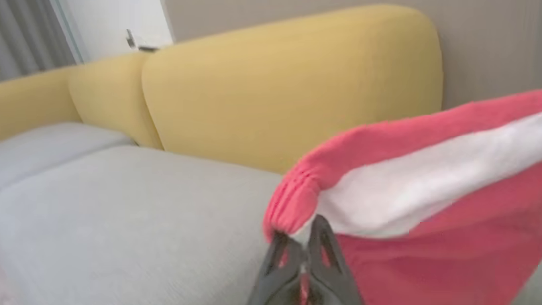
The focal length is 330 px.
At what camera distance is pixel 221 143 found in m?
1.113

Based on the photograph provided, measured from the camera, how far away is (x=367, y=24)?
657mm

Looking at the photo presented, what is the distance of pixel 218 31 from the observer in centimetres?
146.6

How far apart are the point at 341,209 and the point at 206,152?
44.41 inches

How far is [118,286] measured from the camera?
508 mm

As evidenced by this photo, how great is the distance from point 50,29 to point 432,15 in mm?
3248

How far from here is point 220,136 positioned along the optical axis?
1.098 m

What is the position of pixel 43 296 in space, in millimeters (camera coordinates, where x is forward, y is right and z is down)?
(560, -390, 247)

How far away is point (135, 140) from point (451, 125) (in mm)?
1729

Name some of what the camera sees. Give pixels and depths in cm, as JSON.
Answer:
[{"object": "yellow backrest", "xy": [288, 84], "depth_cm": 78.6}]

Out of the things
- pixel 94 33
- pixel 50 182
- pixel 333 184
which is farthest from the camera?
pixel 94 33

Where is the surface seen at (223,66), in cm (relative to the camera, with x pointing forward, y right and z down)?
(97.9, -12.9, -23.7)

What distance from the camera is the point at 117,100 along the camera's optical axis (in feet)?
5.528

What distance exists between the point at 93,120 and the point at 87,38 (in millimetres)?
894

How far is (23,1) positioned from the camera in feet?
9.553

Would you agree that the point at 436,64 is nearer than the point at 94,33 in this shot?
Yes

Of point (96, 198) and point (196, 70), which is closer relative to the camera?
point (96, 198)

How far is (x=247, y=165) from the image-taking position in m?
1.034
